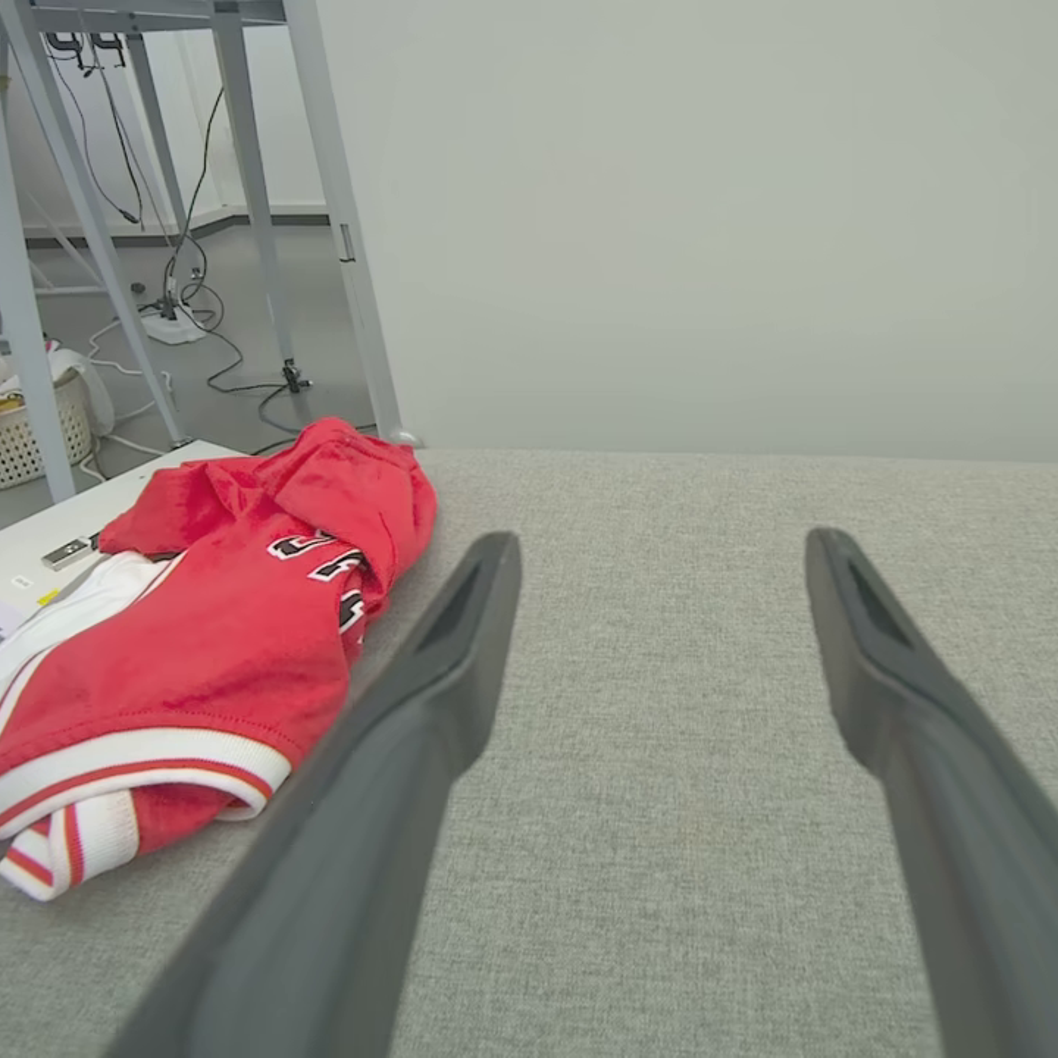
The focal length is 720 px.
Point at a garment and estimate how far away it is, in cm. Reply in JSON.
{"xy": [149, 729], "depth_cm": 21.3}
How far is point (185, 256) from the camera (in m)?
1.868
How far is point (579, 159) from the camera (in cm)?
56.2
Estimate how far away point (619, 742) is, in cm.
24.9
